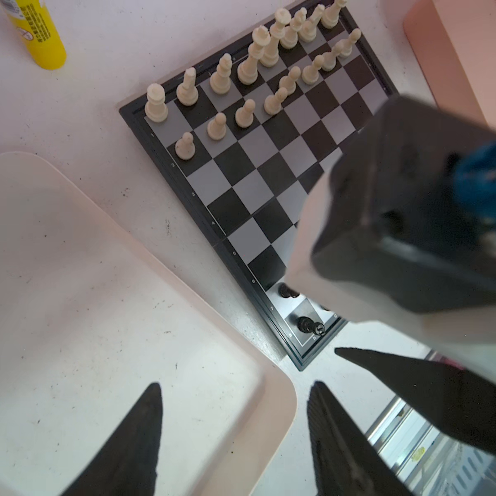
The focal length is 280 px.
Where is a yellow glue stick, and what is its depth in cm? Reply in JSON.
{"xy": [42, 52], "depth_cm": 20.9}
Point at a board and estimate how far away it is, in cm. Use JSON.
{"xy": [249, 176], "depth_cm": 23.9}
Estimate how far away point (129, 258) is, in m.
0.227
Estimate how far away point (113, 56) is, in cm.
24.0
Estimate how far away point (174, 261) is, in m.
0.237
